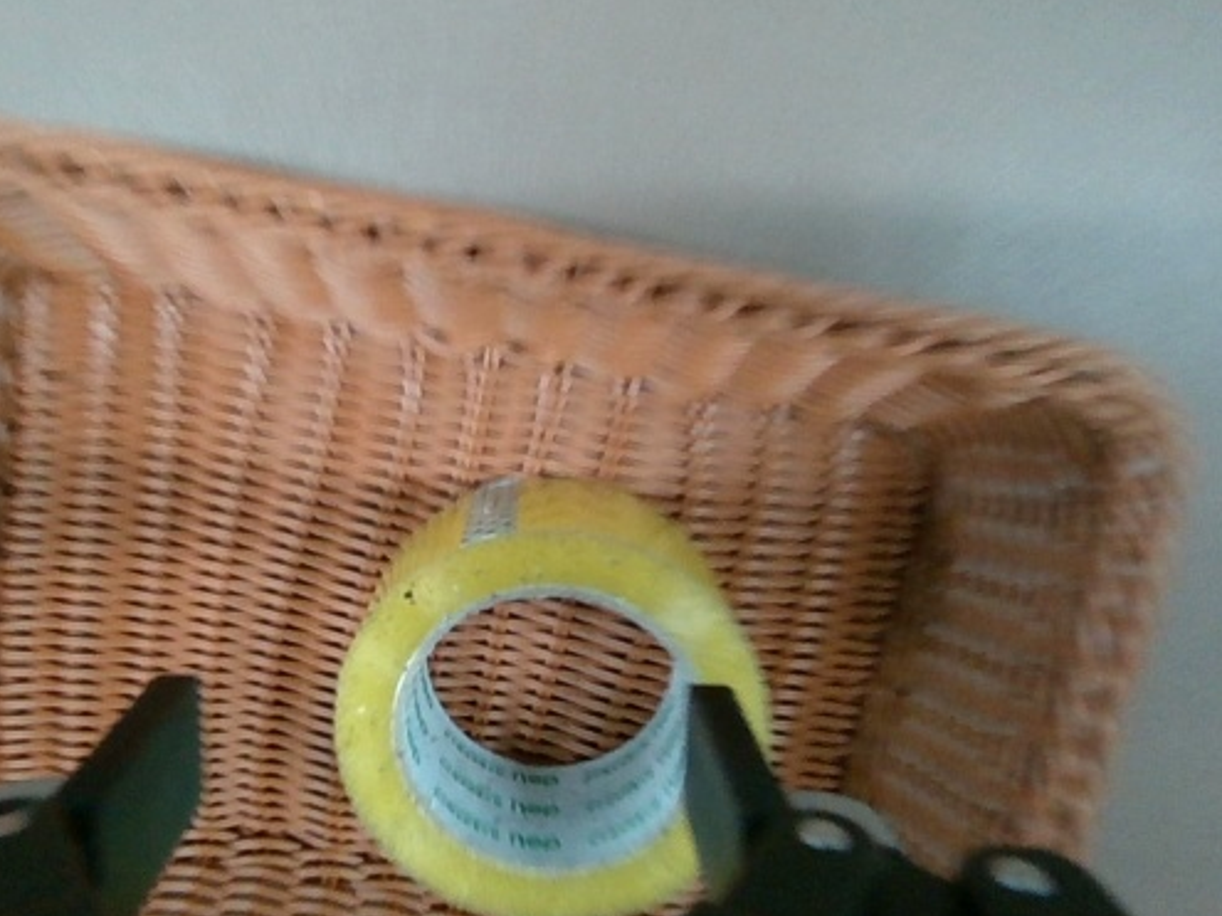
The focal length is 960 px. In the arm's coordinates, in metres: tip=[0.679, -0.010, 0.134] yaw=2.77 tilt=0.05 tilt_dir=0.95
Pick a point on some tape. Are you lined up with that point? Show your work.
Tape: at (556, 532)
Spot straight below the gripper: (466, 594)
Gap right in the picture ≈ 0.023 m
Gap up in the picture ≈ 0.014 m
Picture right, in the arm's axes = (cos(yaw), sin(yaw)) = (cos(2.77), sin(2.77)) = (-0.932, 0.363)
Picture up, in the arm's axes = (-sin(yaw), cos(yaw)) = (-0.363, -0.932)
Move = gap right × picture right + gap up × picture up = 0.023 × (-0.932, 0.363) + 0.014 × (-0.363, -0.932) = (-0.027, -0.005) m
New position = tip + move = (0.679, -0.010) + (-0.027, -0.005) = (0.652, -0.015) m
Length of the move = √((-0.027)² + (-0.005)²) = 0.027 m
Lined up (within 0.02 m)? 0.027 ≥ 0.02, so no
